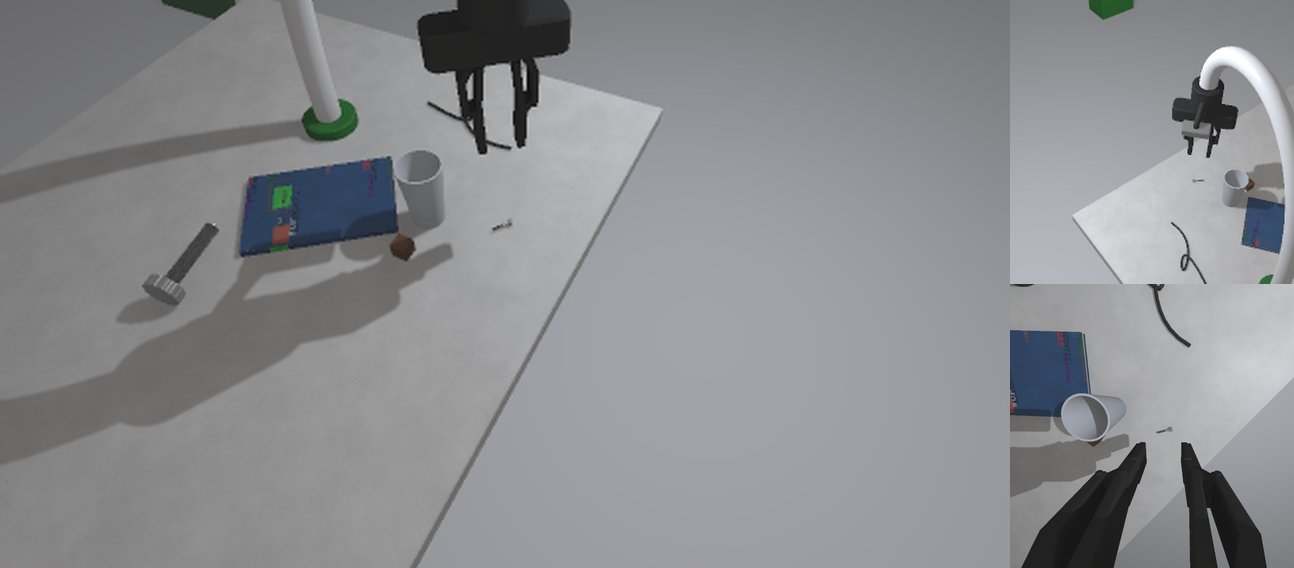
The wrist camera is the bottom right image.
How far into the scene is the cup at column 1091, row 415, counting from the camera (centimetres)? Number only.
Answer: 26.3
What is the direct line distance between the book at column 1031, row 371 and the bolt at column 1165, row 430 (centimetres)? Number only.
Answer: 27.4
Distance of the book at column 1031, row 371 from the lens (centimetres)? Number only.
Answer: 29.7
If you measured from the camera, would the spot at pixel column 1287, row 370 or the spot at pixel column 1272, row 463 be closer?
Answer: spot at pixel column 1287, row 370
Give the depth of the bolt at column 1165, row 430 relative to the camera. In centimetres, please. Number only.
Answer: 28.9
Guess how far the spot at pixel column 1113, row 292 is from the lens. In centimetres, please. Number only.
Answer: 25.0
